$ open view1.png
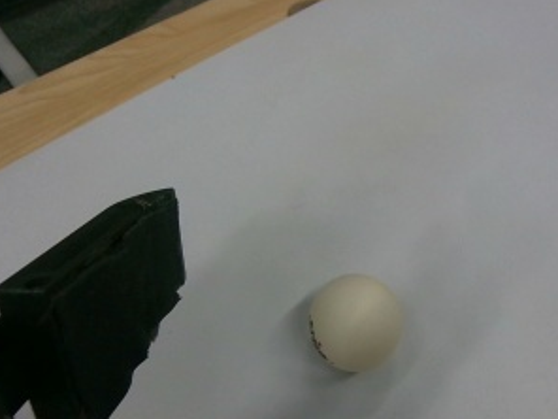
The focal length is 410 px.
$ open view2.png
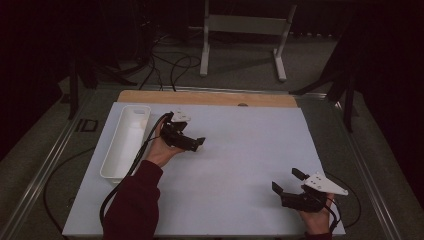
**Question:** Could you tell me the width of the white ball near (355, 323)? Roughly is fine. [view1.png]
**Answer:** 4 centimetres.

